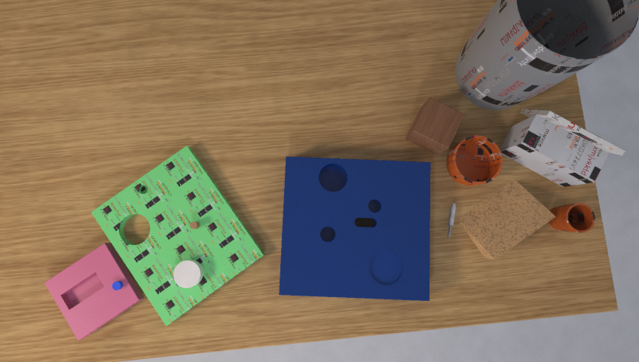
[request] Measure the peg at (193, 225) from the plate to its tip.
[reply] 1.4 centimetres
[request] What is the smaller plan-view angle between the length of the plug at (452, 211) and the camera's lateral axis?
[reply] 79 degrees
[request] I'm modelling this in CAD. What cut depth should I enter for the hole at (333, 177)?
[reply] 2.4 centimetres
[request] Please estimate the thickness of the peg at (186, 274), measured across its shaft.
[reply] 3.9 centimetres
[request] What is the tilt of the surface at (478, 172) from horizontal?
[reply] 0 degrees
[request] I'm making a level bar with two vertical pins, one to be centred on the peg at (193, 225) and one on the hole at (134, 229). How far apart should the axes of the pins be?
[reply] 9.2 centimetres
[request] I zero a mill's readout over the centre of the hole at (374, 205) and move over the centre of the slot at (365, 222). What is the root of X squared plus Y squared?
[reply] 2.8 centimetres
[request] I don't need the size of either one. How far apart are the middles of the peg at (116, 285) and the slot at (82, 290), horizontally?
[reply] 5.3 centimetres
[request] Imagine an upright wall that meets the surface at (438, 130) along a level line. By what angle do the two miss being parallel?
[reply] 90 degrees
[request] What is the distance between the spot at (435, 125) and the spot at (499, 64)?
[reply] 11.1 centimetres
